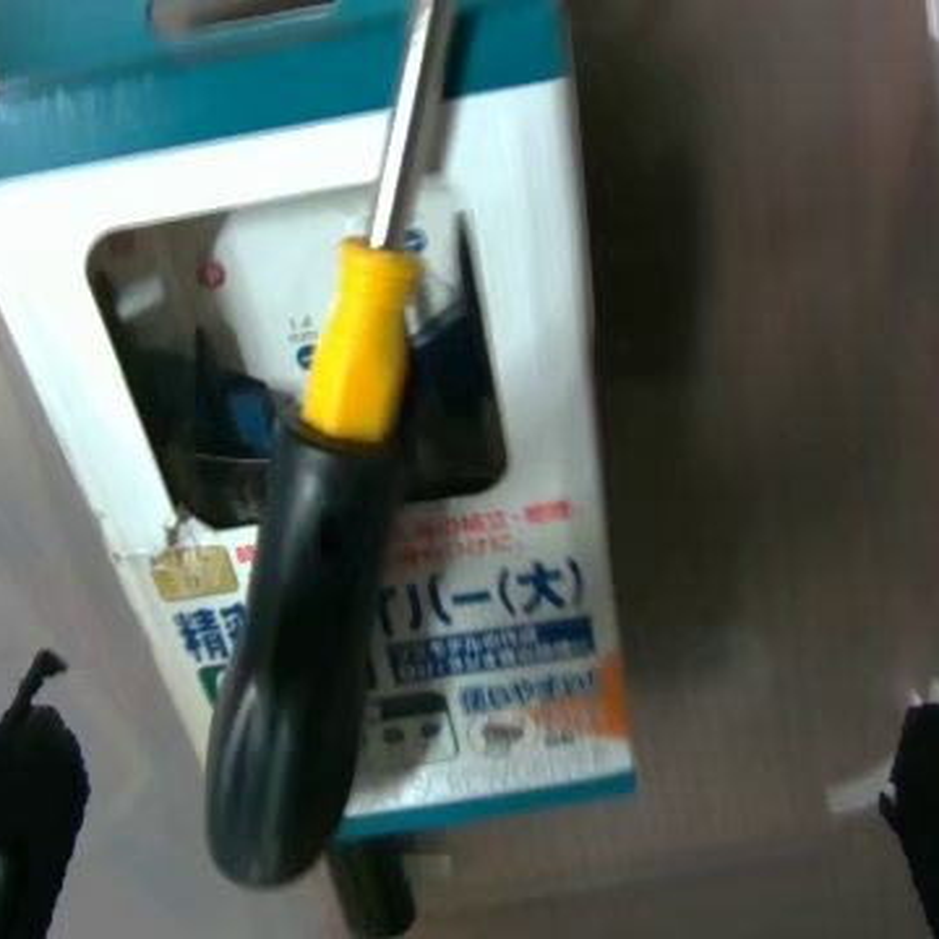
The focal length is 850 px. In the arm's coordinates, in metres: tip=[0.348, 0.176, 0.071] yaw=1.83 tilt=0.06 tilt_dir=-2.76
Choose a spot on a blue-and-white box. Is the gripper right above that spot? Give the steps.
Blue-and-white box: pixel (502, 559)
Spot straight below the gripper: (482, 608)
Error right in the image ≈ 0.002 m
Error up in the image ≈ 0.009 m
Image right, in the arm's axes = (cos(yaw), sin(yaw)) = (cos(1.83), sin(1.83)) = (-0.256, 0.967)
Image up, in the arm's axes = (-sin(yaw), cos(yaw)) = (-0.967, -0.256)
Move = error right × image right + error up × image up = 0.002 × (-0.256, 0.967) + 0.009 × (-0.967, -0.256) = (-0.009, 0.000) m
Goal = tip + move = (0.348, 0.176) + (-0.009, 0.000) = (0.339, 0.176) m
Distance to move = √((-0.009)² + 0.000²) = 0.009 m
Lined up (within 0.02 m)? 0.009 < 0.02, so yes
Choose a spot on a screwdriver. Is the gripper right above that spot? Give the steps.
Screwdriver: pixel (311, 601)
Spot straight below the gripper: (482, 608)
Error right in the image ≈ -0.022 m
Error up in the image ≈ 0.009 m
Image right, in the arm's axes = (cos(yaw), sin(yaw)) = (cos(1.83), sin(1.83)) = (-0.256, 0.967)
Image up, in the arm's axes = (-sin(yaw), cos(yaw)) = (-0.967, -0.256)
Move = error right × image right + error up × image up = -0.022 × (-0.256, 0.967) + 0.009 × (-0.967, -0.256) = (-0.003, -0.024) m
Goal = tip + move = (0.348, 0.176) + (-0.003, -0.024) = (0.345, 0.152) m
Distance to move = √((-0.003)² + (-0.024)²) = 0.024 m
Lined up (within 0.02 m)? 0.024 ≥ 0.02, so no
